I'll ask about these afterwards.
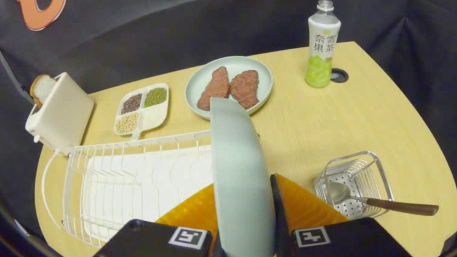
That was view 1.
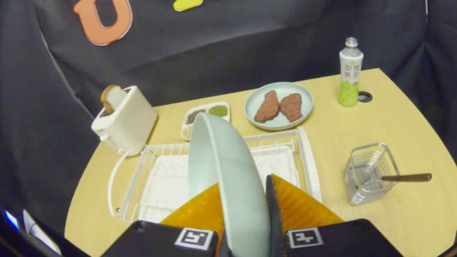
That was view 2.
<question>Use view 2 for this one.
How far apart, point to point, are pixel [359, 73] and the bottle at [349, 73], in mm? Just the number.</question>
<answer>30</answer>
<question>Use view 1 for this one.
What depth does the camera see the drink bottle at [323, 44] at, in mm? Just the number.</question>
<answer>288</answer>
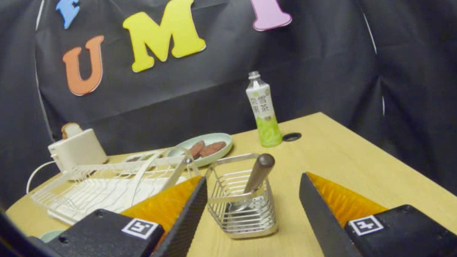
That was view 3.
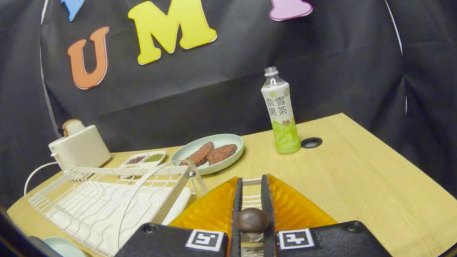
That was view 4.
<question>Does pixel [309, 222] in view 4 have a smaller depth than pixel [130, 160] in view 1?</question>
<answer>yes</answer>
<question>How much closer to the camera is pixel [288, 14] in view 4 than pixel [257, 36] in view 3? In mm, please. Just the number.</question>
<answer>122</answer>
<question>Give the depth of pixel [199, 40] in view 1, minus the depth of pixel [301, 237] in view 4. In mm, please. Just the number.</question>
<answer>488</answer>
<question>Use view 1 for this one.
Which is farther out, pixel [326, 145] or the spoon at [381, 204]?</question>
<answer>pixel [326, 145]</answer>
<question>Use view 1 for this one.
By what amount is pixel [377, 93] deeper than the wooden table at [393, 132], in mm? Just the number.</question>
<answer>60</answer>
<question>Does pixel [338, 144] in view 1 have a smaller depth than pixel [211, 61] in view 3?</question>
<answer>yes</answer>
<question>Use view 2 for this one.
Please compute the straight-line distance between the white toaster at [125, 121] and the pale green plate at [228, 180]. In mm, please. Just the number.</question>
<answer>537</answer>
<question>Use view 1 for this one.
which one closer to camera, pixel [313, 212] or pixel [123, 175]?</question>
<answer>pixel [313, 212]</answer>
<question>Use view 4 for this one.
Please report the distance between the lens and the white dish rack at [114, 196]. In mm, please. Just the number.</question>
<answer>372</answer>
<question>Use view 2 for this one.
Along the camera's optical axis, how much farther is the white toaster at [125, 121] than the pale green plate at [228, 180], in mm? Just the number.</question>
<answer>434</answer>
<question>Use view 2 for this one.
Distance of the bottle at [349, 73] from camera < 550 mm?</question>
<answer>yes</answer>
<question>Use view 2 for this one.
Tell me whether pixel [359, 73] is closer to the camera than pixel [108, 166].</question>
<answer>yes</answer>
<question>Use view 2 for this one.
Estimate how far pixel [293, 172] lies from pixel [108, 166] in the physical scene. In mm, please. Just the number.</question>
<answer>612</answer>
